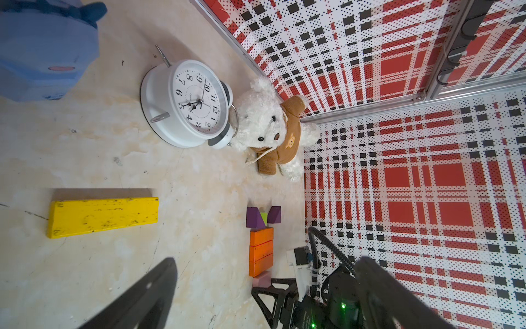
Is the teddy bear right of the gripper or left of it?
right

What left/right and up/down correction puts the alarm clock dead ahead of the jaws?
left by 106 millimetres, up by 51 millimetres

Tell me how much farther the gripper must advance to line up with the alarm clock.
194 millimetres

